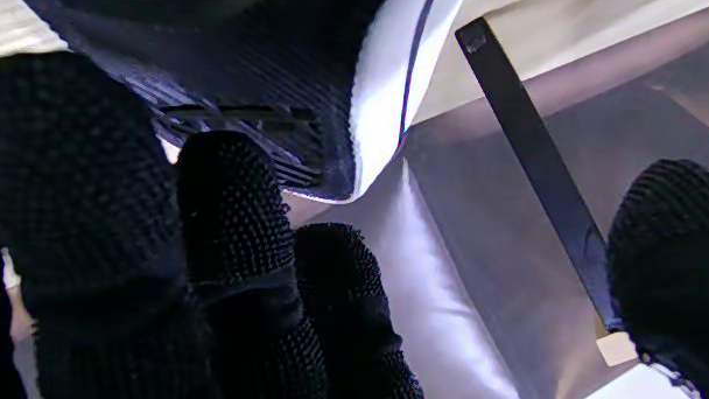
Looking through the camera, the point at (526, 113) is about 31 cm away.
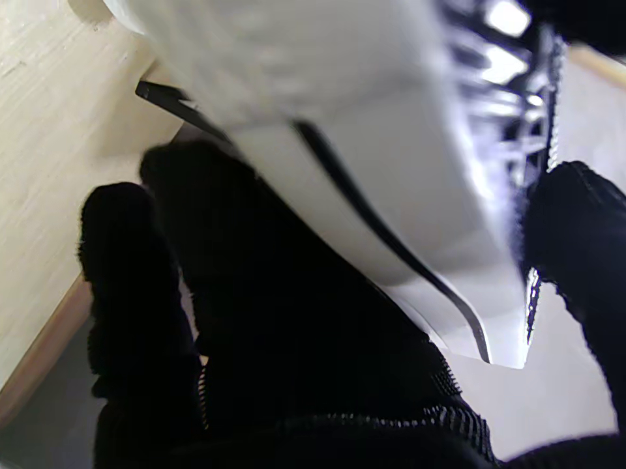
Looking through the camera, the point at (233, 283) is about 8 cm away.
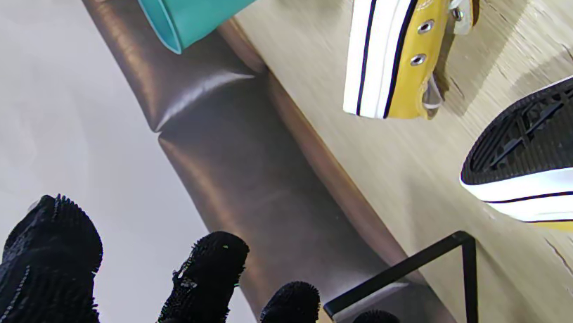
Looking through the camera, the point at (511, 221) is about 33 cm away.
